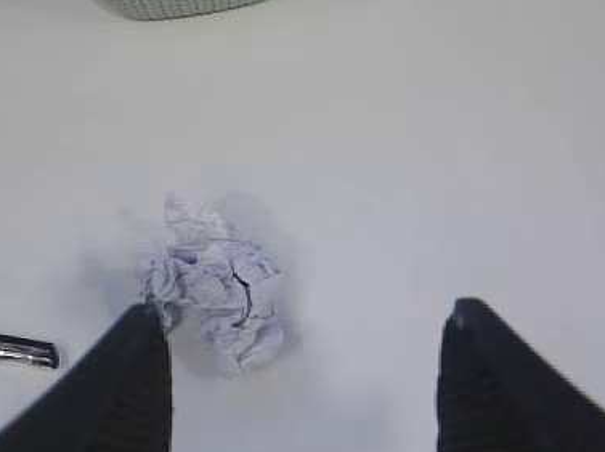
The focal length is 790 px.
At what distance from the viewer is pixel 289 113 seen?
0.45 metres

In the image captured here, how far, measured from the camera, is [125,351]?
10.0 centimetres

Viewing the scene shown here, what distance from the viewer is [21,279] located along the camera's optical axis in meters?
0.41

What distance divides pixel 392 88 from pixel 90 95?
0.584ft

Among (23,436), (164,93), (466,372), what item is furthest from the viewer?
(164,93)

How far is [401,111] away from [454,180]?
0.05 meters

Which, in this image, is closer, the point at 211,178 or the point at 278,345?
the point at 278,345

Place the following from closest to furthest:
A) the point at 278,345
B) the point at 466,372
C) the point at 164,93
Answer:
1. the point at 466,372
2. the point at 278,345
3. the point at 164,93

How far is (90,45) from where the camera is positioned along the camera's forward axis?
476 mm

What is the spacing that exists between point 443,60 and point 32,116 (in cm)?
24.4

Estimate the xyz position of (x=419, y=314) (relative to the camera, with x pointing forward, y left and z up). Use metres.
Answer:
(0.399, -0.059, -0.044)

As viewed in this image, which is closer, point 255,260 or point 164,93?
point 255,260

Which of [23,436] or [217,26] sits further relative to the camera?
[217,26]

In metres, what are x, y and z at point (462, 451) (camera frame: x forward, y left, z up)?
(0.107, -0.021, -0.030)

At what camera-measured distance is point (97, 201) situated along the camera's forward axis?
432 millimetres

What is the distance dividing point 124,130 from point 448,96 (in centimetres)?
18.8

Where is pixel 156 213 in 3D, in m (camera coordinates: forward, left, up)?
(0.428, 0.079, 0.007)

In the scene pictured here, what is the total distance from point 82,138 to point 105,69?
4.8 cm

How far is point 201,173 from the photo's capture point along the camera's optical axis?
17.21 inches

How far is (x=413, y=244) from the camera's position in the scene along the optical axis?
415 millimetres

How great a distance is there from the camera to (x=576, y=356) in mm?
389

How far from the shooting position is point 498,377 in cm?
9.3

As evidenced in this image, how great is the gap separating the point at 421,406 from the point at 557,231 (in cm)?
11.8
